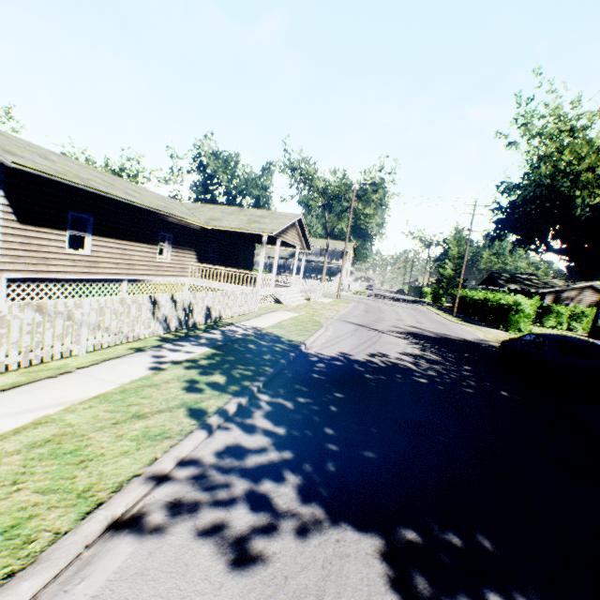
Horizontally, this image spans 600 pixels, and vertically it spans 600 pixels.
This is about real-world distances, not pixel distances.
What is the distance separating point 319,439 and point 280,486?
1.26m

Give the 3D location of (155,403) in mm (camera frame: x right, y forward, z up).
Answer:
(-2378, 4926, -1701)

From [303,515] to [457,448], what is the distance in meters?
3.23

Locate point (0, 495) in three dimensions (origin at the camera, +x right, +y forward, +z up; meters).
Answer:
(-2.83, 2.83, -1.84)

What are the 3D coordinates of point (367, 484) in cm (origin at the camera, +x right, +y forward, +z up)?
(87, 388, -238)

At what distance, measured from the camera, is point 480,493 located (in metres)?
4.02

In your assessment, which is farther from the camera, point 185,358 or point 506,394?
point 506,394

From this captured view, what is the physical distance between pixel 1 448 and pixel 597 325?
148 feet

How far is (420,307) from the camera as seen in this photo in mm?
41531

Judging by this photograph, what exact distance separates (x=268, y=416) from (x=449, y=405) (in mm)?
4393

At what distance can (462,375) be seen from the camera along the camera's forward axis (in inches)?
382

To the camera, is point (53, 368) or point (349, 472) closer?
point (349, 472)

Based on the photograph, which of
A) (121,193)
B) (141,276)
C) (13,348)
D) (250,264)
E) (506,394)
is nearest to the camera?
(13,348)

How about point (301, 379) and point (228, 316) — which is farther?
point (228, 316)

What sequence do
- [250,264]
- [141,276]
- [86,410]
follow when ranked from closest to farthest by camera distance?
[86,410], [141,276], [250,264]

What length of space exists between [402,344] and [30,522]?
12767 millimetres

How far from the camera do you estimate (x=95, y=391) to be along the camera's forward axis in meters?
5.05

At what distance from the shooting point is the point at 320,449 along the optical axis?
450 centimetres

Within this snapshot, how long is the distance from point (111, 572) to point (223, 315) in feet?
35.0

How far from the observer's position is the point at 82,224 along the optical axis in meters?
21.3

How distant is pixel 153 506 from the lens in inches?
122

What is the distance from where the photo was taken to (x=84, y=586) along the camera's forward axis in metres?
2.29

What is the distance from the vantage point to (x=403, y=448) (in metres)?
4.85
